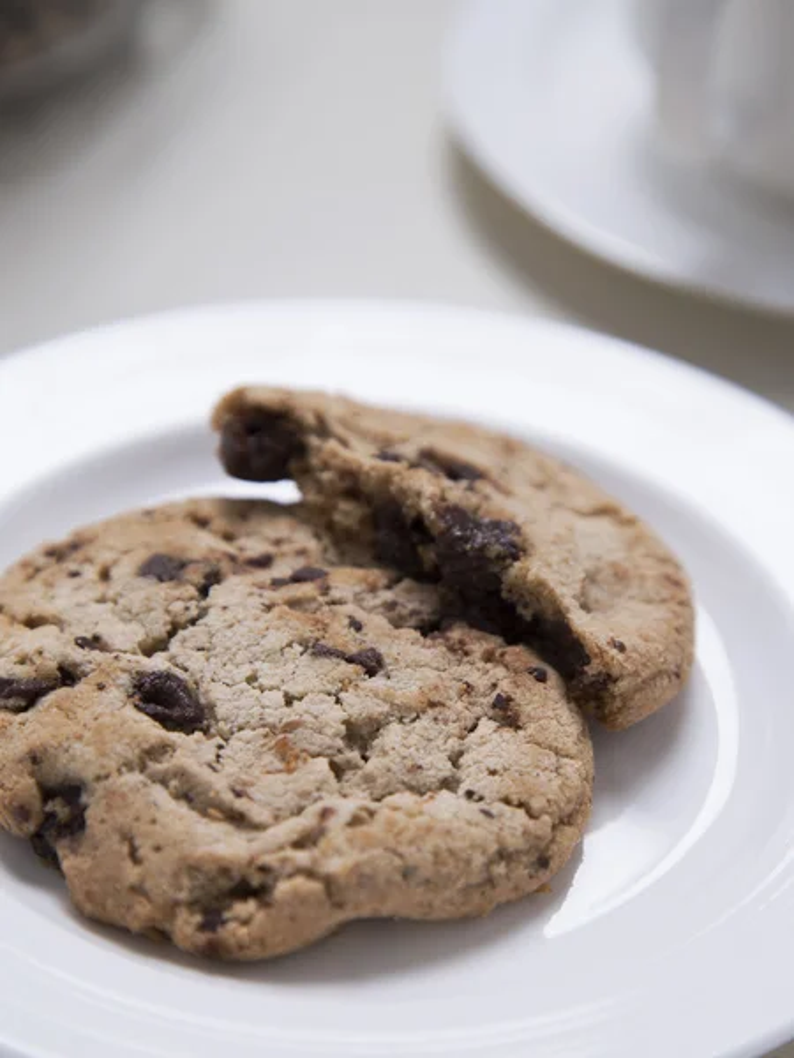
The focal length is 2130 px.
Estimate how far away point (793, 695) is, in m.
0.272
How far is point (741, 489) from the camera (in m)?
0.298
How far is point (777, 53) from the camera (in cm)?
34.3
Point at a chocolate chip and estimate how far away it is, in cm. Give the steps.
Pixel: (260, 445)
Edges: (221, 447), (304, 445)
Span in pixels = √((304 - 221)² + (447 - 445)²) = 83 px
Physical span ≈ 1.1 cm
Distance = focal length · physical span / span in pixels = 2130 · 1.1 / 83 = 28.2 cm
